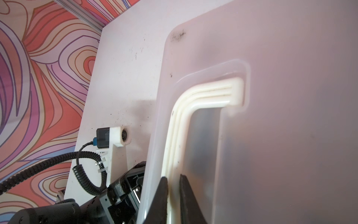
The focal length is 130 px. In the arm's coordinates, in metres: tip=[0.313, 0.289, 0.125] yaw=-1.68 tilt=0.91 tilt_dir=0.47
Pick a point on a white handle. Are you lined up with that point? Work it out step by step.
White handle: pixel (193, 97)
Spot straight below the gripper: (170, 183)
Gap right in the picture ≈ 0.022 m
Gap up in the picture ≈ 0.060 m
Picture right, in the arm's axes = (cos(yaw), sin(yaw)) = (cos(-1.68), sin(-1.68)) = (-0.109, -0.994)
Picture up, in the arm's axes = (-sin(yaw), cos(yaw)) = (0.994, -0.109)
Move = gap right × picture right + gap up × picture up = 0.022 × (-0.109, -0.994) + 0.060 × (0.994, -0.109) = (0.057, -0.028) m
Goal = tip + move = (0.313, 0.289) + (0.057, -0.028) = (0.370, 0.261) m
Distance to move = √(0.057² + (-0.028)²) = 0.064 m
Lined up (within 0.02 m)? 0.064 ≥ 0.02, so no
